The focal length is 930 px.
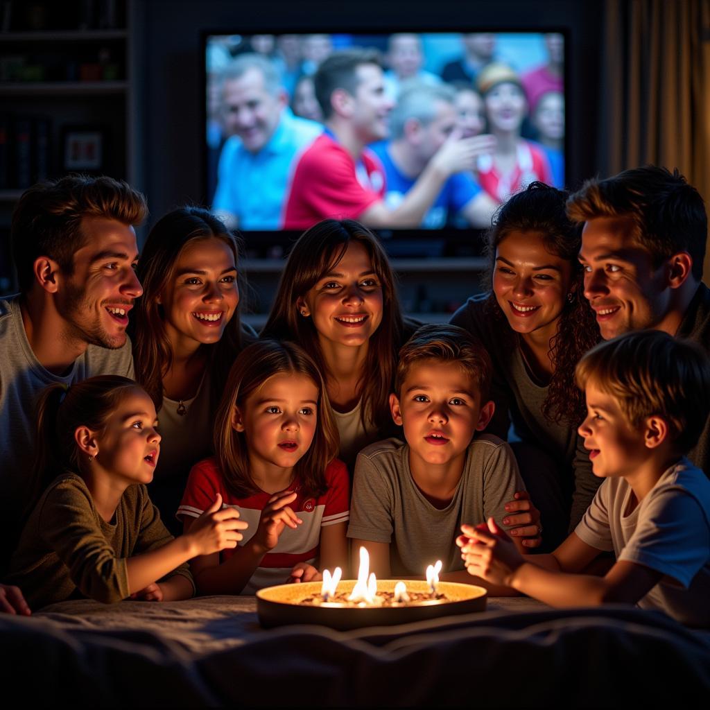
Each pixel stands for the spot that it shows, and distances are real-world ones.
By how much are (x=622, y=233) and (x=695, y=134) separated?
11.0 ft

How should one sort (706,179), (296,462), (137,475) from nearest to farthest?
(137,475), (296,462), (706,179)

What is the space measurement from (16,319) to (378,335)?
1015 mm

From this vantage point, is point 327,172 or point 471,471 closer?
point 471,471

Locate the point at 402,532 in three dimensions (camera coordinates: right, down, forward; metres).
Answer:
(0.12, 0.47, 2.45)

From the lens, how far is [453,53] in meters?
5.17

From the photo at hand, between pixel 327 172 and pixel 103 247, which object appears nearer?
pixel 103 247

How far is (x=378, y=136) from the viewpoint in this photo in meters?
5.19

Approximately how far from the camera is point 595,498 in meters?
2.11

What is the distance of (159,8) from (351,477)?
3.83 metres

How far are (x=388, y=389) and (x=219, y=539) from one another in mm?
1013

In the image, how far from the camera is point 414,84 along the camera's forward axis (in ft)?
17.0

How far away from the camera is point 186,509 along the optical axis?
2371 millimetres

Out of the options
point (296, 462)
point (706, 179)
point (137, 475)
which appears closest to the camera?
point (137, 475)

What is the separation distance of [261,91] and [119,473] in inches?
138

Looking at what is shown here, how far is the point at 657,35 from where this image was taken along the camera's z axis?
5.12 meters

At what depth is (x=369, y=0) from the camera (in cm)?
539

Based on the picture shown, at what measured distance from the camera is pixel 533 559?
6.81ft

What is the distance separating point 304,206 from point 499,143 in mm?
1139

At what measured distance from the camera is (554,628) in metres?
1.39

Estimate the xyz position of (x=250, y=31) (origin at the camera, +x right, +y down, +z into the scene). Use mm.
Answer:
(-572, -1772, 5109)

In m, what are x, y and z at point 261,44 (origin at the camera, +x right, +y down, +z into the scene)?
(-0.52, -1.72, 5.16)

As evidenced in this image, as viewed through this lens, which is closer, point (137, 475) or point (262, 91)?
point (137, 475)
